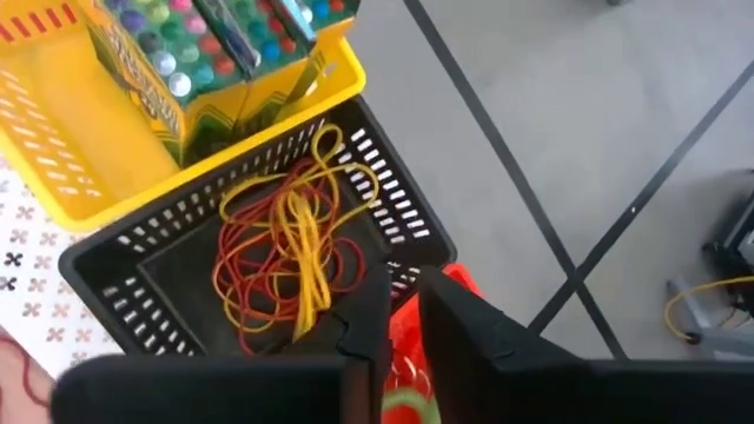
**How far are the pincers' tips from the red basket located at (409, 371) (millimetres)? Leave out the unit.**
157

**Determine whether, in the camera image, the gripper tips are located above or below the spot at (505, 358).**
above

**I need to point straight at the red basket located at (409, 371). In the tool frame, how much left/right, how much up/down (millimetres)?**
12 to the right, 124 down

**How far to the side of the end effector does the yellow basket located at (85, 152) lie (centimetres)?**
16 to the left

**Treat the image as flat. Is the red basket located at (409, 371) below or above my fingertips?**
below

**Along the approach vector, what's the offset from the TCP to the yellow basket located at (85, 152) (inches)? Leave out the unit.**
4

